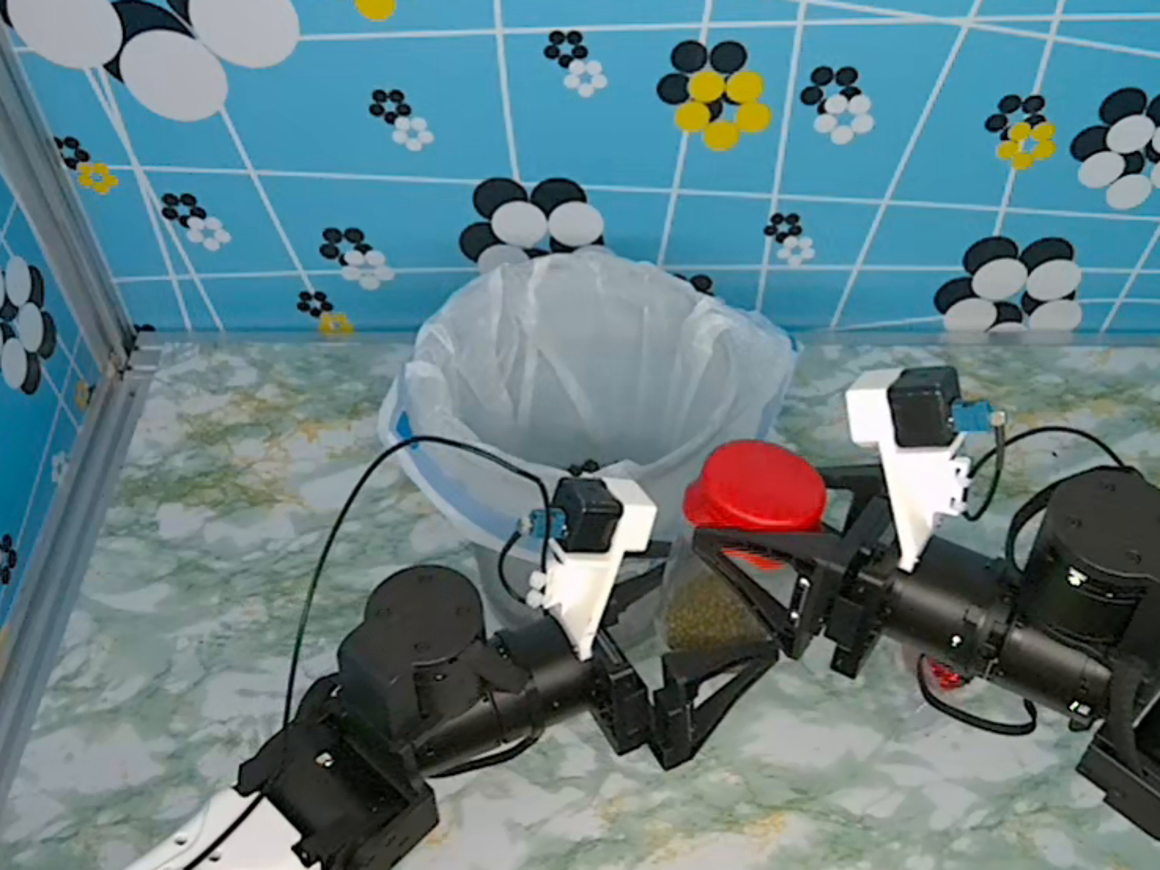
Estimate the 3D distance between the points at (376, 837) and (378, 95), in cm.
71.1
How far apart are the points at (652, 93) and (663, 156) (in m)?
0.07
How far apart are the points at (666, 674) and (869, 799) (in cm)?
40.2
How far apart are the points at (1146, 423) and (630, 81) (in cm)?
61.4
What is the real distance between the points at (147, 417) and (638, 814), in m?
0.64
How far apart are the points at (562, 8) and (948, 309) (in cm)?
53.8
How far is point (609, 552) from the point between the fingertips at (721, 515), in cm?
6.8
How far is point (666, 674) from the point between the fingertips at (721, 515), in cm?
9.0
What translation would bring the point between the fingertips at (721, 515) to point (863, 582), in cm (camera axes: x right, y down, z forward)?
5.7, 2.6, -8.4
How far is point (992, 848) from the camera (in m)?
0.89
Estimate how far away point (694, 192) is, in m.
1.13
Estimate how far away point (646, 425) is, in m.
1.00
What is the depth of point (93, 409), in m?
1.23
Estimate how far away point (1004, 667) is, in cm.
54.2
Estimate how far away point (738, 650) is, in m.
0.62
